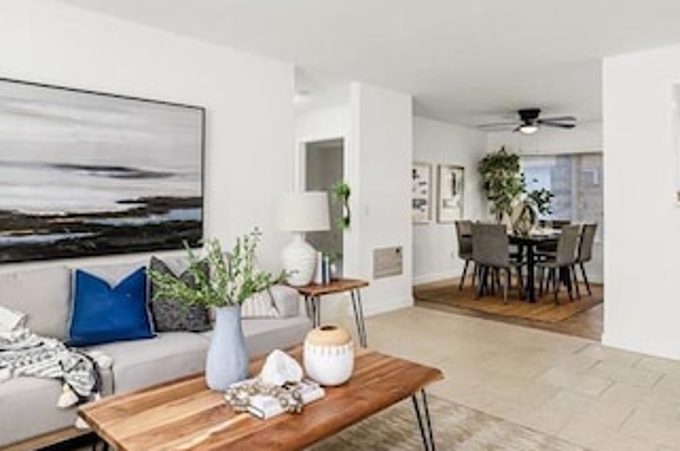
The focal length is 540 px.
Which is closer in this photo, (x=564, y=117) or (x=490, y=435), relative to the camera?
(x=490, y=435)

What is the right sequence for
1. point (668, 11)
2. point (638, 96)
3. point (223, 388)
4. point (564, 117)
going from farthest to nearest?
1. point (564, 117)
2. point (638, 96)
3. point (668, 11)
4. point (223, 388)

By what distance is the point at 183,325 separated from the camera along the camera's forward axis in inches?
121

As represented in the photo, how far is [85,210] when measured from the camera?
3.21 meters

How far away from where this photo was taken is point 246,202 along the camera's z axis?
13.8ft

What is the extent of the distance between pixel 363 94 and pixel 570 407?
135 inches

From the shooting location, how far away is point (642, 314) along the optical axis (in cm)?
439

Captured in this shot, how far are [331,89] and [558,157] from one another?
174 inches

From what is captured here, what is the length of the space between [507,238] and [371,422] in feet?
12.9

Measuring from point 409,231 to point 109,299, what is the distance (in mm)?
3825

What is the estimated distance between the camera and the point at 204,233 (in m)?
3.89

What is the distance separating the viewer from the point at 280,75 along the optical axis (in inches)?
178

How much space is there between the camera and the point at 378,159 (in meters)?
5.63

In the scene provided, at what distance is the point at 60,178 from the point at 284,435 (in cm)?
226

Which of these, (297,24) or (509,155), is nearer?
(297,24)

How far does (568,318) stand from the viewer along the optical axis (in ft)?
18.1

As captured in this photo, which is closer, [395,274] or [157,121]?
[157,121]

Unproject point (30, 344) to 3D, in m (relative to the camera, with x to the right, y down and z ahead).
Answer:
(-1.49, 0.57, 2.44)

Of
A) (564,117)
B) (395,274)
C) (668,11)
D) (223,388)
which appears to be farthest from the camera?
(564,117)

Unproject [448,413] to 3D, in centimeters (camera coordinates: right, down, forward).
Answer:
(59, 106, 303)

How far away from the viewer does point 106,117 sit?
3307 millimetres

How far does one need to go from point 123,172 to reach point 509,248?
4.67m

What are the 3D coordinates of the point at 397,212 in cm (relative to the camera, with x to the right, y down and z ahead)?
(59, -13, 589)
